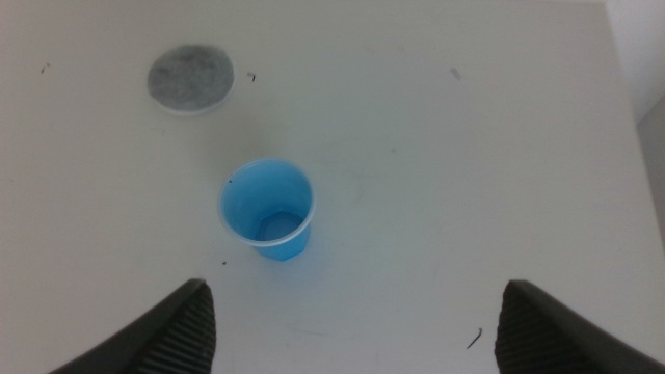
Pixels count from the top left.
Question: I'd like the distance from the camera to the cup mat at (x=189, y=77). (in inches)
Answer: It's roughly 18.3 in from the lens.

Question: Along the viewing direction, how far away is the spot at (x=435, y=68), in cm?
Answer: Its depth is about 47.7 cm.

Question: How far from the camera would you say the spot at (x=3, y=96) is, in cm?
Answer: Estimated at 45.8 cm.

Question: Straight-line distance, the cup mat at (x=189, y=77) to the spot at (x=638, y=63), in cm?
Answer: Somewhere around 60.9 cm.

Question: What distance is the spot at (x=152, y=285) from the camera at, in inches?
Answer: I'd say 15.4 in.

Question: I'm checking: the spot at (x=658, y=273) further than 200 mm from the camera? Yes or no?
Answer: Yes

